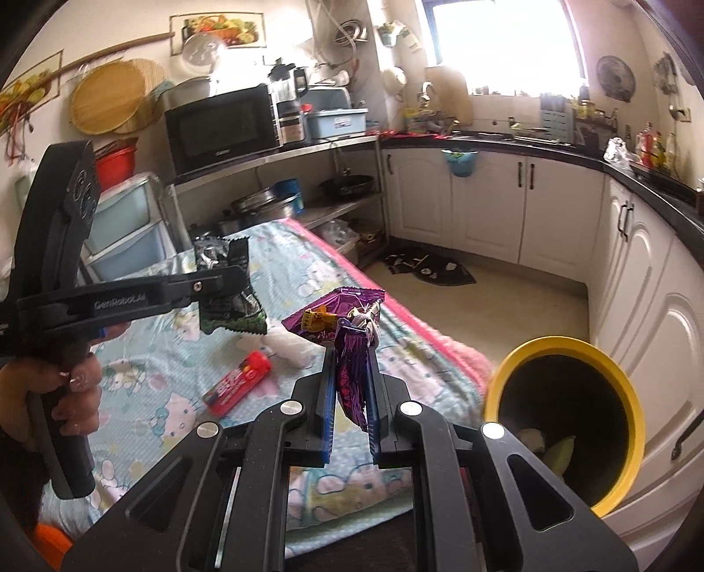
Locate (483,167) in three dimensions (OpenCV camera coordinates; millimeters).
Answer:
(672, -610, 1136)

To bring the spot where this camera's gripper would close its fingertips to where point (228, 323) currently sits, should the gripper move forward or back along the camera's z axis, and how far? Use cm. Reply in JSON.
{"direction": "forward", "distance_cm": 4.7}

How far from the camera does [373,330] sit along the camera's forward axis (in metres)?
0.129

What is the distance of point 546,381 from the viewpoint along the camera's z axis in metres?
0.317

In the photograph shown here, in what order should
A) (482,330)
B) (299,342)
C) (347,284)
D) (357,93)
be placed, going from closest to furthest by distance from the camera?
(299,342)
(347,284)
(482,330)
(357,93)

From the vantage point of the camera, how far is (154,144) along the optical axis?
0.828m

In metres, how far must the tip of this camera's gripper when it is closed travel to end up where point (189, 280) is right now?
0.103

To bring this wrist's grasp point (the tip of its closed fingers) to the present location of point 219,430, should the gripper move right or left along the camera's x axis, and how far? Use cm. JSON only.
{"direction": "left", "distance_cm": 4.0}

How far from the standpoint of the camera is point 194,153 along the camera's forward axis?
0.738m

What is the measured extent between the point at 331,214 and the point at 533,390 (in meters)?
1.201

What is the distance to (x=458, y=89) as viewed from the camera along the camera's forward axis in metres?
1.360

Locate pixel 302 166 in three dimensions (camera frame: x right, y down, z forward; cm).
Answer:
(-29.1, -76.3, 154.6)

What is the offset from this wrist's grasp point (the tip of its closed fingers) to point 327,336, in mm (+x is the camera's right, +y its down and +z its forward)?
(-13, -12, 7)

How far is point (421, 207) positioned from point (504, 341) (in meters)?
0.906

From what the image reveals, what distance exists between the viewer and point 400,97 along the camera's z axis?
5.311 ft

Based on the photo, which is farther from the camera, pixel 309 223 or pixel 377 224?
pixel 377 224

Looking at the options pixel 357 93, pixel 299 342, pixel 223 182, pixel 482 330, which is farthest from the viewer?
pixel 357 93

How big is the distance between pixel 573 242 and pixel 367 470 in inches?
55.48

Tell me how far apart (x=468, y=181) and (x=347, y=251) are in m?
0.749

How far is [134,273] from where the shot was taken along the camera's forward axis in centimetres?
71.4

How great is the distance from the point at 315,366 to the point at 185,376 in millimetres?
190

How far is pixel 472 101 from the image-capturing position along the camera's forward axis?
54.77 inches

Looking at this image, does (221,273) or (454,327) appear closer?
(221,273)

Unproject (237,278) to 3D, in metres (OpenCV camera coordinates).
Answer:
(-0.075, -0.007, 0.171)

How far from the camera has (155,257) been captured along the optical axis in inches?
31.64

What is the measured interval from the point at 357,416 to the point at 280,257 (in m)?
0.500

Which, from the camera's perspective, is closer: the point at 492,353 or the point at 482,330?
the point at 492,353
